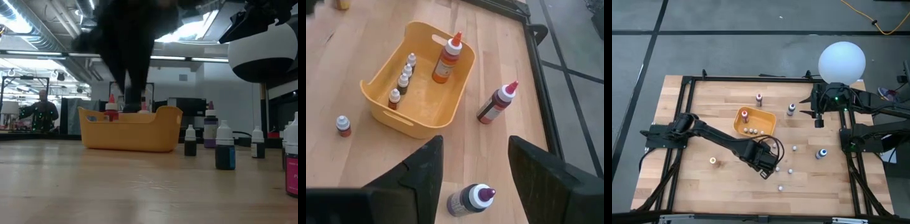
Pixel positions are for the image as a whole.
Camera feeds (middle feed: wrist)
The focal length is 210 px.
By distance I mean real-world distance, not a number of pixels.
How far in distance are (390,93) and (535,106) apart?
0.345 m

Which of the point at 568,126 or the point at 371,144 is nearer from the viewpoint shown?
the point at 371,144

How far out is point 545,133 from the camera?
0.470m

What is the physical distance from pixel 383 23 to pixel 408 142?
29.1cm

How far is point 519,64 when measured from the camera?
569mm

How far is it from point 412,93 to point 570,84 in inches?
82.84

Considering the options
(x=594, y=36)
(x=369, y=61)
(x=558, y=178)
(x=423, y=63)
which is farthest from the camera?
(x=594, y=36)

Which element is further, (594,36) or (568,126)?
(594,36)

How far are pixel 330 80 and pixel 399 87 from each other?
0.387 ft

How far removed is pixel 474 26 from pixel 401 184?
1.949ft

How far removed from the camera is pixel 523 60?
58.8 cm

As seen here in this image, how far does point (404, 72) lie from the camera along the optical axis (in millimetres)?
379

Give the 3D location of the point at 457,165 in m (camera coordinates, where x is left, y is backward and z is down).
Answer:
(-0.004, -0.364, 0.094)

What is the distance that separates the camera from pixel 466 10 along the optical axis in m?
0.611

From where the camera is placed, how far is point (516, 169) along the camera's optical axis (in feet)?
0.306

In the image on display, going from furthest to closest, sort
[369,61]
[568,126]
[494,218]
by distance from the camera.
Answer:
[568,126]
[369,61]
[494,218]

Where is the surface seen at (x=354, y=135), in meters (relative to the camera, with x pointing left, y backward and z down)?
(0.160, -0.328, 0.037)

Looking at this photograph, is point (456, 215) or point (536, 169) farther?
point (456, 215)

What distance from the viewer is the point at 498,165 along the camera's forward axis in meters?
0.393

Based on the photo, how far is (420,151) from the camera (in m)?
0.085

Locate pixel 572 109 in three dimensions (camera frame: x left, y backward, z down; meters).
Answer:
(-1.066, -1.894, -0.018)

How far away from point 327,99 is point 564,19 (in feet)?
10.883

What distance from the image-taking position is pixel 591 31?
2.963 metres
